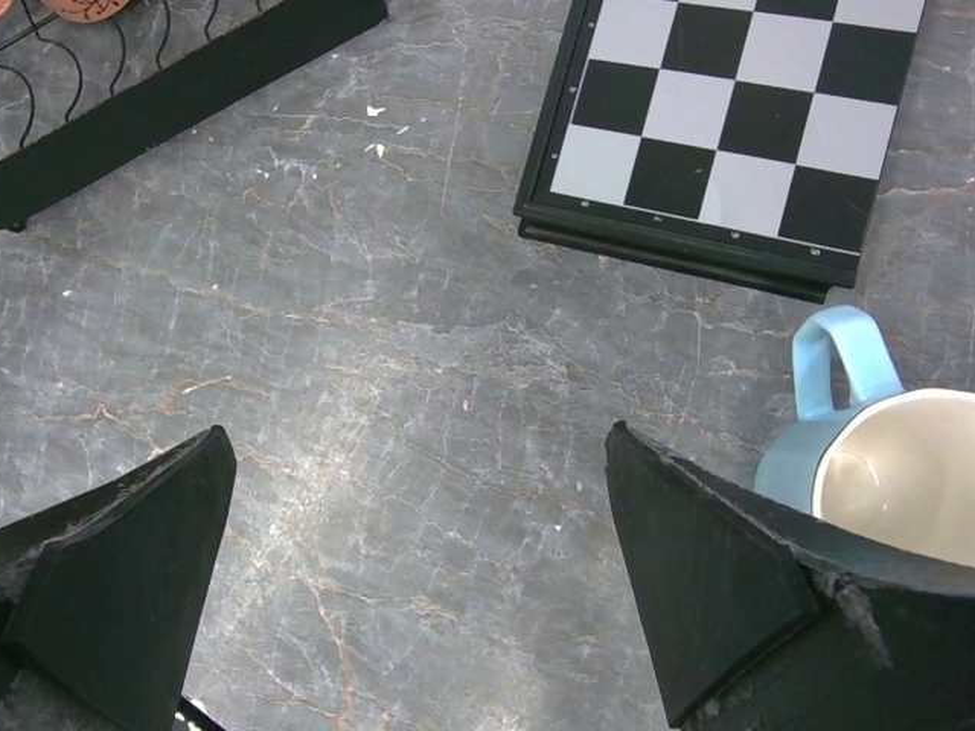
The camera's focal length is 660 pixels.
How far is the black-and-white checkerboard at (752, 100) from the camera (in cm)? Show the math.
Physical size ≈ 14.2 cm
Edge pixels: (586, 59), (888, 134)
Apparent size = √((888 − 586)² + (134 − 59)²) = 311 px
Depth = focal length × physical size ÷ apparent size = 660 × 14.2 ÷ 311 = 30.1 cm
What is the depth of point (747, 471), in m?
0.326
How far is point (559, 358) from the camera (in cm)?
35.1
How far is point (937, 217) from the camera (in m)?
0.321
